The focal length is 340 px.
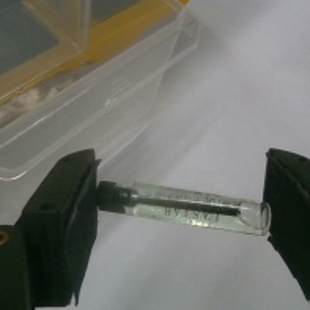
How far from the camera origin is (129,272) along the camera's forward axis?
20.1 centimetres

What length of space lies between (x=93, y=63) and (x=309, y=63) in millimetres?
207

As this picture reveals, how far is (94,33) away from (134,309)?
17.7 centimetres

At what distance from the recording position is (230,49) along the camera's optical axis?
1.035ft

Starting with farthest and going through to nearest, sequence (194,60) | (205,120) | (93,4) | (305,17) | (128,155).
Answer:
1. (305,17)
2. (194,60)
3. (205,120)
4. (128,155)
5. (93,4)

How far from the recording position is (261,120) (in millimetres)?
282

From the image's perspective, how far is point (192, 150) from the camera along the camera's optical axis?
0.829 ft

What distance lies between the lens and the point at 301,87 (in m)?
0.312

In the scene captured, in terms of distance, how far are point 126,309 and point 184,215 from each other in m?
0.127

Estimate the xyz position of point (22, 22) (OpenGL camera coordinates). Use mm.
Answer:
(-70, 70, -178)

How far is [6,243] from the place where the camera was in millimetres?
65

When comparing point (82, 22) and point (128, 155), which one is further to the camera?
point (128, 155)

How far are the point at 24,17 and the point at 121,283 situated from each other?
156 millimetres

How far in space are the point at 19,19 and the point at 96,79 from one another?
0.253 ft

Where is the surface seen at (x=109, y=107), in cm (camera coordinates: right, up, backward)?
(-1.9, 1.9, -13.9)

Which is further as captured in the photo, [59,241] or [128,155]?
[128,155]

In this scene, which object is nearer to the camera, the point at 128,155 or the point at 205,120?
the point at 128,155

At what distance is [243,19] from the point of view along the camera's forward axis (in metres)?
0.342

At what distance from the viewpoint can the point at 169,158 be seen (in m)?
0.245

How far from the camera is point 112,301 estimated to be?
191 millimetres

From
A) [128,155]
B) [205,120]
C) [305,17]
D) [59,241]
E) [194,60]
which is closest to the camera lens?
[59,241]

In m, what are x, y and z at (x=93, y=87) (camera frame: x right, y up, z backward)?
(-0.024, 0.026, -0.130)
